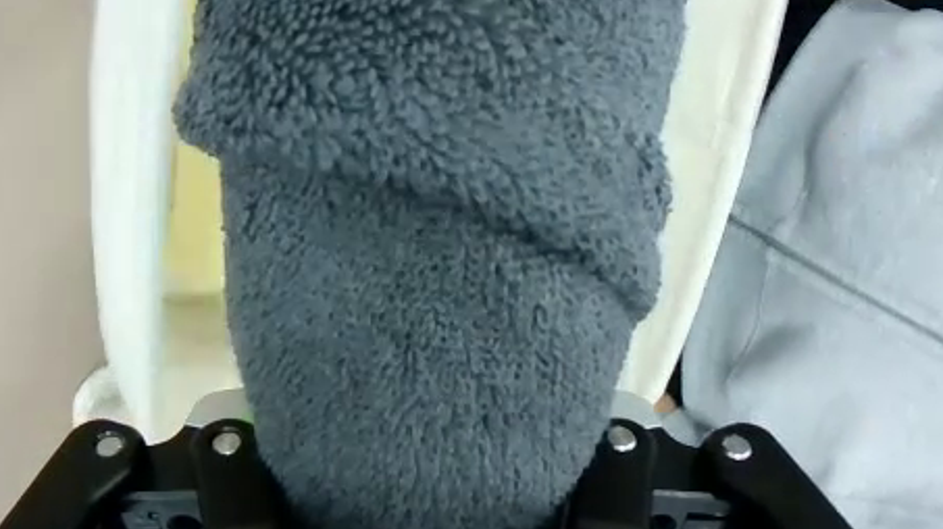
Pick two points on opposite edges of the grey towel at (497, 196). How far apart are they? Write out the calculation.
Actual size ~ 5.8 cm
Endpoints: (222, 173), (666, 211)
Size in pixels = sqrt((666 - 222)**2 + (211 - 173)**2) = 446 px
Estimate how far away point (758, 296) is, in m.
0.490
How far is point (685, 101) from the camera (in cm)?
30.9
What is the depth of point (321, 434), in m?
0.092
